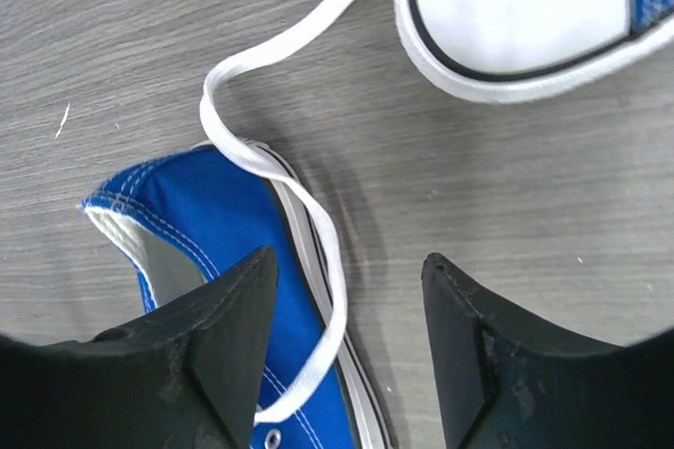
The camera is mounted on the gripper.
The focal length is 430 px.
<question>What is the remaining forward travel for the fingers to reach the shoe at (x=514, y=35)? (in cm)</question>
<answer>3.5 centimeters more.</answer>
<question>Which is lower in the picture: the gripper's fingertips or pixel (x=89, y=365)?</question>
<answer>In the picture, pixel (x=89, y=365) appears lower than the gripper's fingertips.</answer>
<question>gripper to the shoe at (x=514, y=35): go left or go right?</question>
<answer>Right, I think.</answer>
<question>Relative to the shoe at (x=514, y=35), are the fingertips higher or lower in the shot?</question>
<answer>The fingertips are lower in the shot.</answer>
